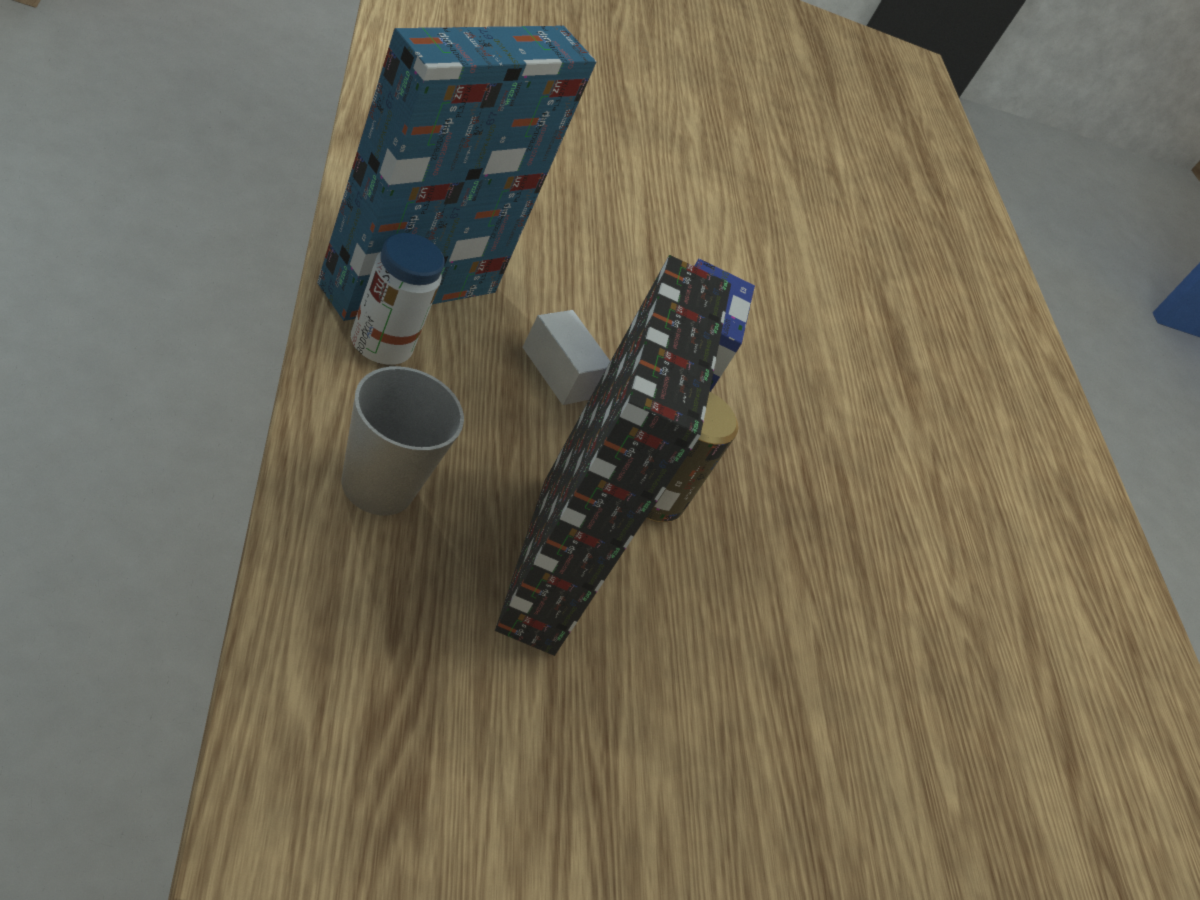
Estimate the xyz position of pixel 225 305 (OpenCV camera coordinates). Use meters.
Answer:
(-0.639, -0.247, 2.109)

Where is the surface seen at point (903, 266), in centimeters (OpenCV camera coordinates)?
(40.7, -24.6, 166.0)

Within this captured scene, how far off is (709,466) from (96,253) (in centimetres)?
139.3

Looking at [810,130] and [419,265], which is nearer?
[419,265]

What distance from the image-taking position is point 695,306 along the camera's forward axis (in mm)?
919

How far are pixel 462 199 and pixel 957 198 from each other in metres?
0.991

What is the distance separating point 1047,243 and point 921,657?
2.636 metres

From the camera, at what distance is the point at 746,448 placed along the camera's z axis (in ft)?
4.205

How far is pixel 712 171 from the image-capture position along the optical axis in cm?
163.0

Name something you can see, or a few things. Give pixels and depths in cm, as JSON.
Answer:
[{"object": "box", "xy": [566, 355], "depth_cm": 119.5}]

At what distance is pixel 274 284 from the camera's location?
7.182 feet

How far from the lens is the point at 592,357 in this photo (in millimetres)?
1207

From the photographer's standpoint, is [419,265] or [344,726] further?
[419,265]

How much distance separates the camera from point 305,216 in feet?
7.686

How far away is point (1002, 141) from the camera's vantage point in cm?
385.9

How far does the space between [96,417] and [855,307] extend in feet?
3.693

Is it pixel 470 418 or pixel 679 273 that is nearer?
pixel 679 273

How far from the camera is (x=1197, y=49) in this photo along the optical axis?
12.958 feet
